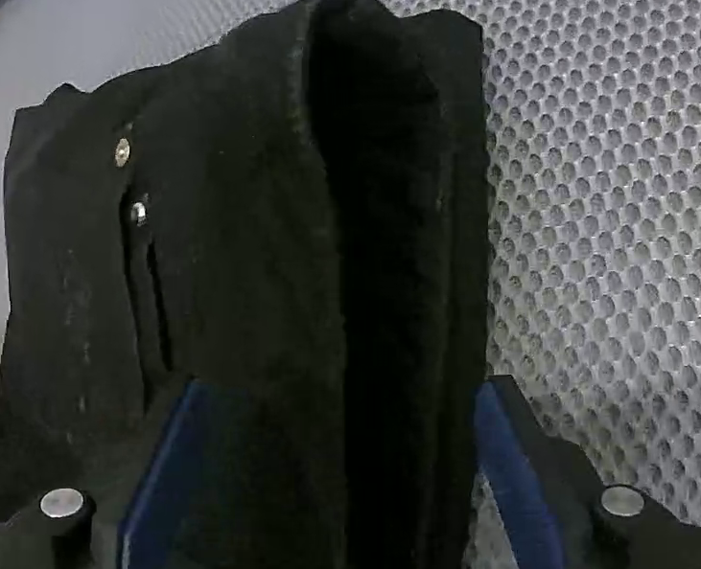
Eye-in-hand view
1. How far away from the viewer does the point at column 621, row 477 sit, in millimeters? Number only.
119
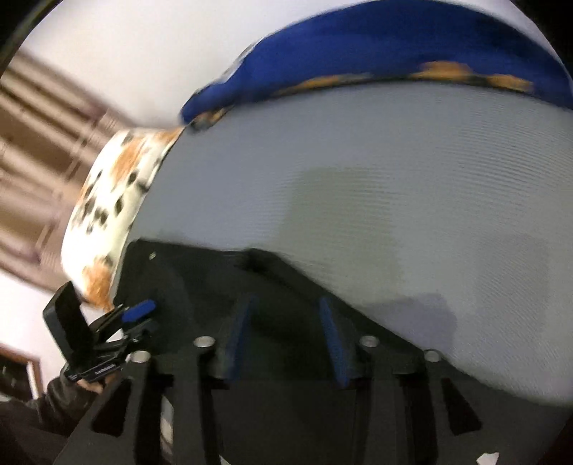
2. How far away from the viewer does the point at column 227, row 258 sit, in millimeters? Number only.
254
